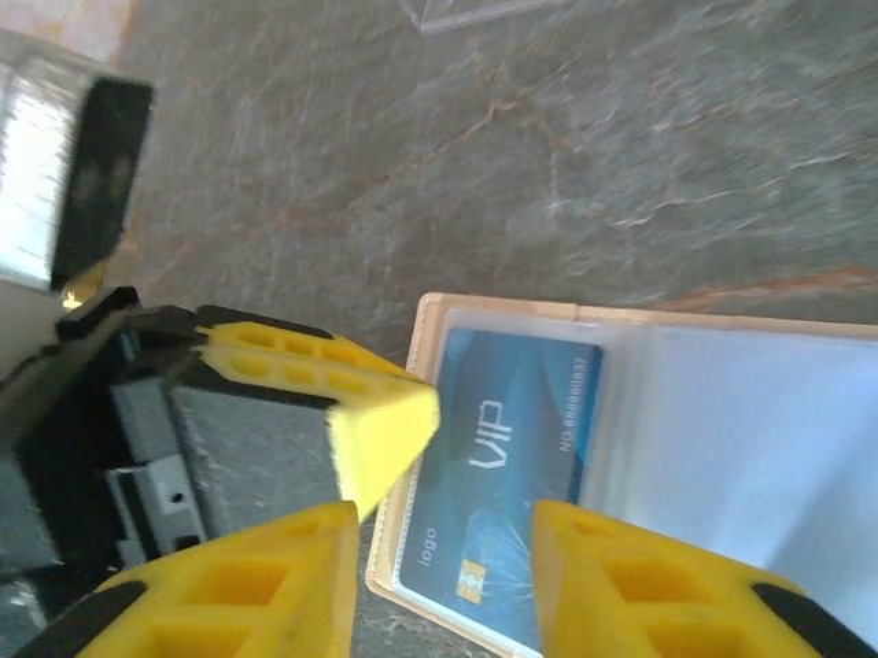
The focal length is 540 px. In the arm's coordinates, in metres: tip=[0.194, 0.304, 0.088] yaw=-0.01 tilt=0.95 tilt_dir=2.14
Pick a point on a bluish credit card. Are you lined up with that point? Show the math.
Bluish credit card: at (508, 448)
Where the gripper would land if lowered straight down: (599, 513)
Offset right in the image ≈ -0.025 m
Offset up in the image ≈ 0.019 m
Image right, in the arm's axes = (cos(yaw), sin(yaw)) = (cos(-0.01), sin(-0.01)) = (1.000, -0.010)
Image up, in the arm's axes = (-sin(yaw), cos(yaw)) = (0.010, 1.000)
Move = offset right × image right + offset up × image up = -0.025 × (1.000, -0.010) + 0.019 × (0.010, 1.000) = (-0.025, 0.019) m
Target = tip + move = (0.194, 0.304) + (-0.025, 0.019) = (0.169, 0.323) m
Length of the move = √((-0.025)² + 0.019²) = 0.031 m
Lined up (within 0.02 m)? 0.031 ≥ 0.02, so no
